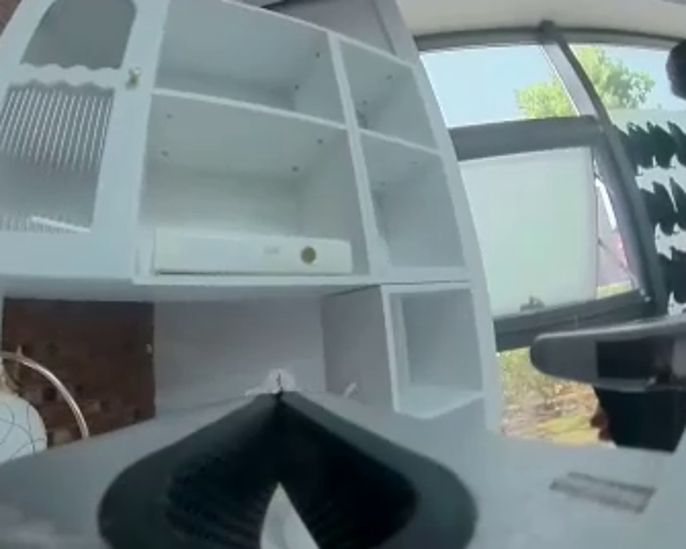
Q1. Estimate the true distance between point (263, 39) and point (519, 62). [meters] Tell me briefly.
A1. The direct distance between point (263, 39) and point (519, 62) works out to 1.468 metres.

Q2. Let me check the distance from point (211, 330) to point (62, 31). [meters] Tell me briefly.
A2. The distance separating point (211, 330) and point (62, 31) is roughly 0.914 metres.

Q3. What is the distance between the camera and point (519, 62) in meters? Tell me briefly.
A3. Along the camera's viewing axis, point (519, 62) is 1.365 metres out.

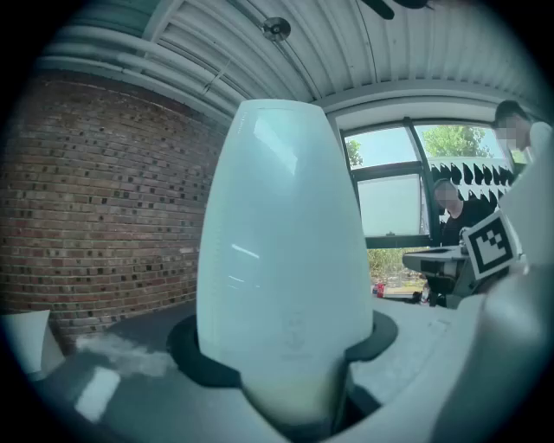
Q4. Estimate the true distance between point (207, 119) and point (196, 229). [meters] Tell me briefly.
A4. The direct distance between point (207, 119) and point (196, 229) works out to 1.164 metres.

Q5. Let me check the distance from point (191, 172) to point (157, 217). [meters] Tell me briefly.
A5. The distance separating point (191, 172) and point (157, 217) is roughly 0.486 metres.

Q6. What is the distance between the camera and point (207, 119) in meters? Tell me briefly.
A6. Along the camera's viewing axis, point (207, 119) is 1.072 metres out.

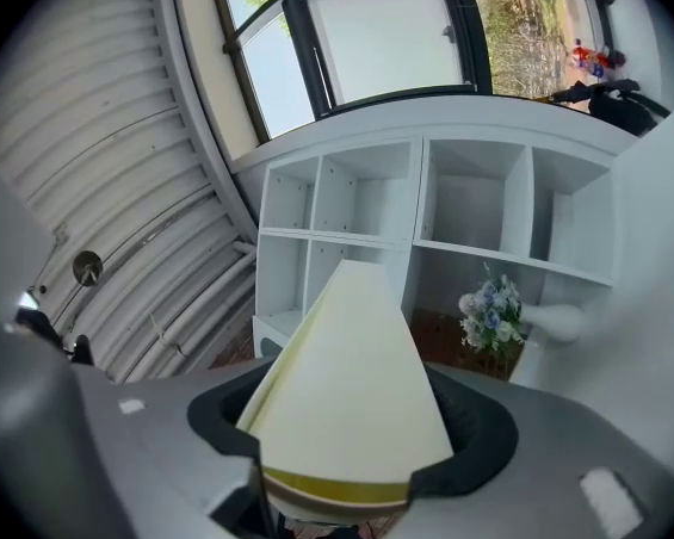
Q7. Estimate the true distance between point (402, 203) and point (350, 137). [meters] Tell me briefly.
A7. The direct distance between point (402, 203) and point (350, 137) works out to 0.343 metres.

Q8. Let me check the distance from point (304, 270) to point (251, 293). [meters] Tell me briefly.
A8. The distance separating point (304, 270) and point (251, 293) is roughly 0.752 metres.

Q9. What is the distance between the camera and point (251, 293) in meters? Tell me briefly.
A9. Along the camera's viewing axis, point (251, 293) is 1.397 metres out.

